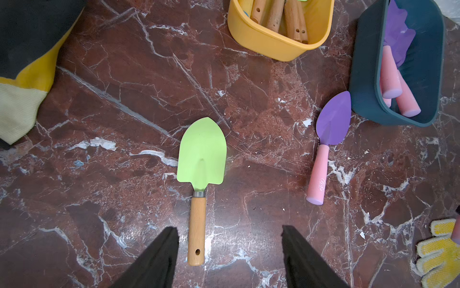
lateral and vertical TCP move to the yellow box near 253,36: Right by 3.6 centimetres; up by 11.2 centimetres
fingertip plane to the green shovel near 203,144: 16.1 centimetres
the purple shovel near 333,122 left or right of hand: Right
